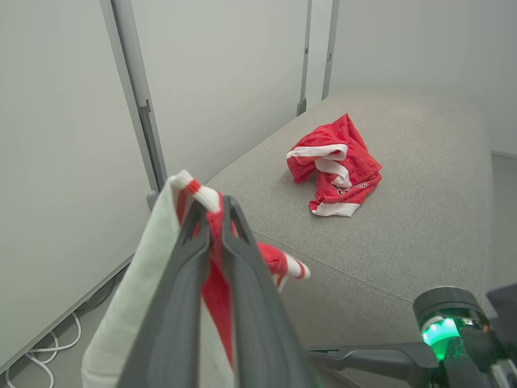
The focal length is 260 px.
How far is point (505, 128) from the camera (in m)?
1.06
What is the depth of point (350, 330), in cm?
39.9
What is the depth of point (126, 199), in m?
0.74
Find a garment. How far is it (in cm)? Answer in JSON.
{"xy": [328, 152], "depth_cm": 46.0}
